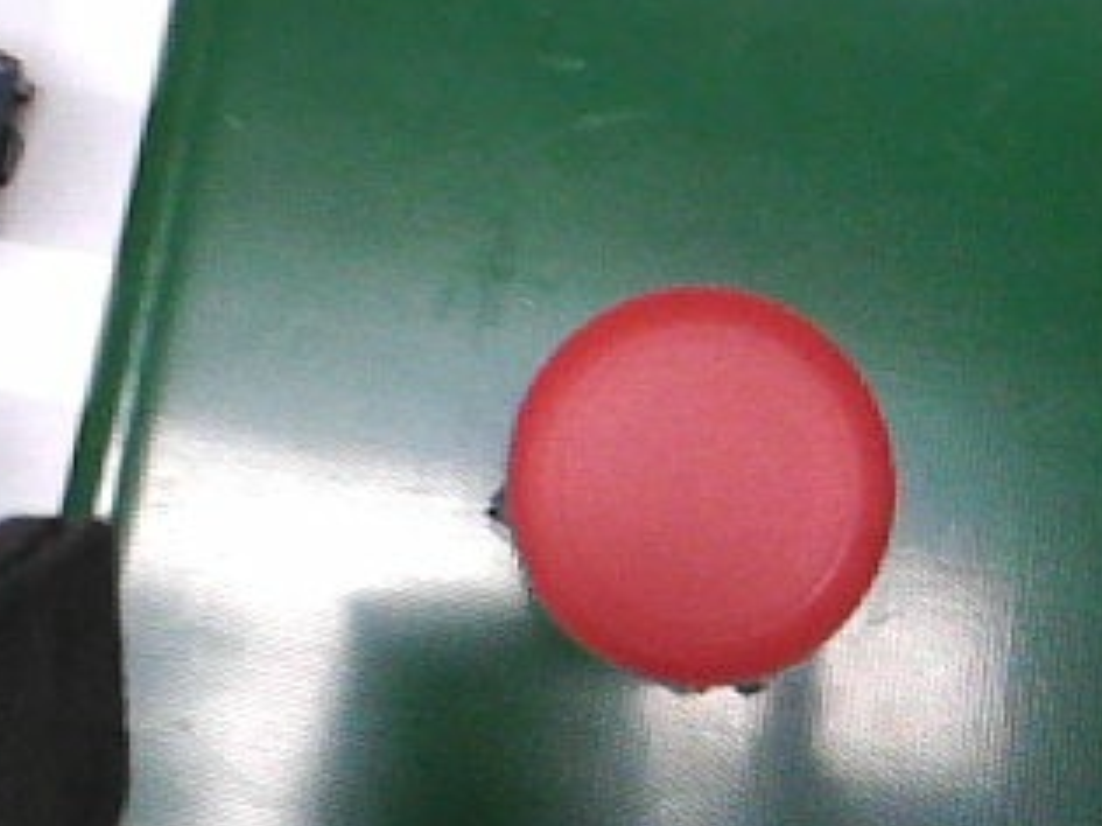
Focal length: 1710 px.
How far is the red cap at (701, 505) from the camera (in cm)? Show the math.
Actual span ~ 3.9 cm
Endpoints: (701, 288), (701, 684)
Span in pixels = 684 - 288 = 396 px
Depth = focal length * actual span / span in pixels = 1710 * 3.9 / 396 = 16.8 cm
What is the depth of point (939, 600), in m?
0.24
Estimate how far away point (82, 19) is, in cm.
31.4
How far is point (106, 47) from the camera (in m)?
0.31
